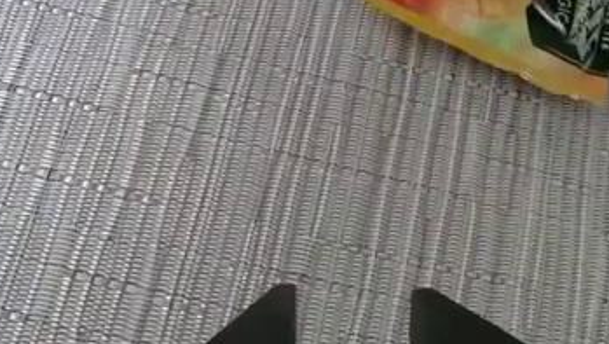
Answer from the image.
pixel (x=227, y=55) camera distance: 22 centimeters
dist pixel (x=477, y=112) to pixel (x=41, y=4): 17 centimeters
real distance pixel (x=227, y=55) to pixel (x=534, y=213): 13 centimeters
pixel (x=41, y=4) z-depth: 22 centimeters
